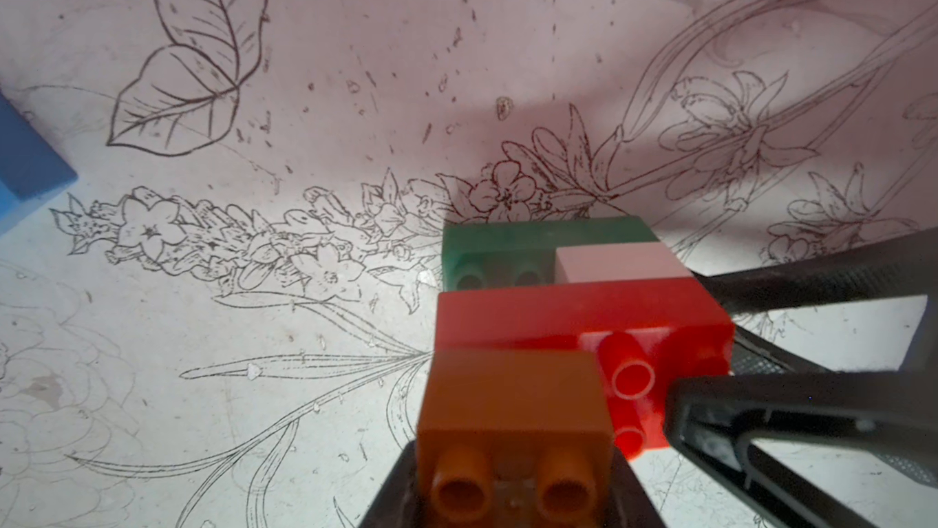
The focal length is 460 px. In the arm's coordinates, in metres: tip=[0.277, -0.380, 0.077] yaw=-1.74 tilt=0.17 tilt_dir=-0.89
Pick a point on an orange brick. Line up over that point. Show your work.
Orange brick: pixel (513, 403)
Going straight down, the gripper lands at: (516, 471)
Gap right in the image ≈ -0.002 m
Gap up in the image ≈ 0.024 m
Image right, in the arm's axes = (cos(yaw), sin(yaw)) = (cos(-1.74), sin(-1.74)) = (-0.168, -0.986)
Image up, in the arm's axes = (-sin(yaw), cos(yaw)) = (0.986, -0.168)
Move = gap right · image right + gap up · image up = -0.002 · (-0.168, -0.986) + 0.024 · (0.986, -0.168) = (0.024, -0.002) m
New position = tip + move = (0.277, -0.380) + (0.024, -0.002) = (0.301, -0.382) m
Distance to move = √(0.024² + (-0.002)²) = 0.024 m
Lined up already (within 0.02 m)? 0.024 ≥ 0.02, so no
